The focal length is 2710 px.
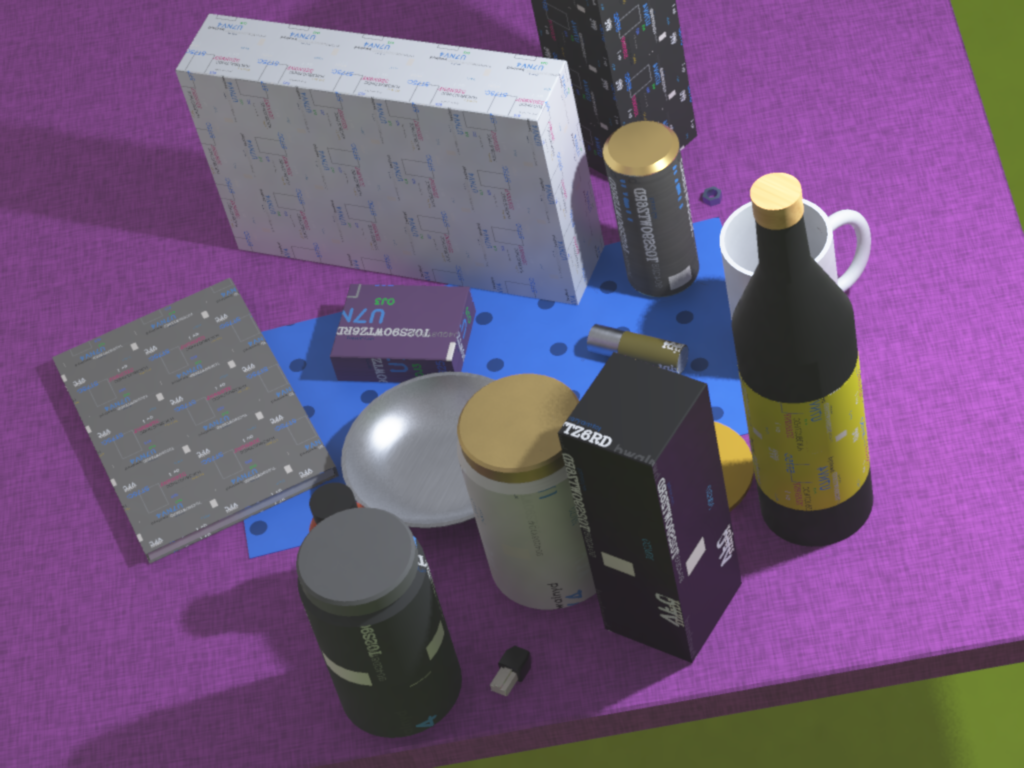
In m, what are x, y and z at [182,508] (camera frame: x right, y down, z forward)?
(-0.230, 0.087, 1.894)

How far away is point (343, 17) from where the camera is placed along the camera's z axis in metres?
2.219

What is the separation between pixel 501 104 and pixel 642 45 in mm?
159

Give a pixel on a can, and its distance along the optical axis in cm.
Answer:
(652, 208), 188.7 cm

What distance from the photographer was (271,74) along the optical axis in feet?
6.241

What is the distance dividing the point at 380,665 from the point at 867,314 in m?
0.465

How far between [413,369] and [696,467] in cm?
33.8

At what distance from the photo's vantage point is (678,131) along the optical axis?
2.041 meters

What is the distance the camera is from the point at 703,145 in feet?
6.745

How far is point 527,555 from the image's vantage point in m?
1.750

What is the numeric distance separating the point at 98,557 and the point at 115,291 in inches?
9.96

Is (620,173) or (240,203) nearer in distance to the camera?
(620,173)

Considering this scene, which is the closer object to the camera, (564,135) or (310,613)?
(310,613)

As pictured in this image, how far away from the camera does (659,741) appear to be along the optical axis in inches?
101.34

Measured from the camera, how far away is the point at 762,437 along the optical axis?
1730mm

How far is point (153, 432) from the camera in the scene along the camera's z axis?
1944 millimetres

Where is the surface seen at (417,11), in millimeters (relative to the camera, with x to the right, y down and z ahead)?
(-77, -303, 2208)

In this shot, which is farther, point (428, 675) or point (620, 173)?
point (620, 173)
